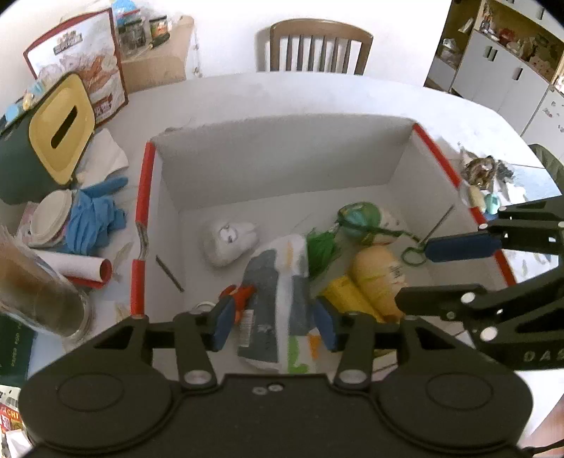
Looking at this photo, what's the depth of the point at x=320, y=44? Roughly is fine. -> around 90 cm
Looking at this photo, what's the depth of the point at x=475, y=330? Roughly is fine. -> around 8 cm
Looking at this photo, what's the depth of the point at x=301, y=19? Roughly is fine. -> around 77 cm
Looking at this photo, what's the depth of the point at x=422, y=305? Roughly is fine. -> around 12 cm
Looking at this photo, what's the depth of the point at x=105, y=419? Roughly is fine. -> around 4 cm
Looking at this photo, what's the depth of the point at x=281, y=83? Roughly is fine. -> around 47 cm
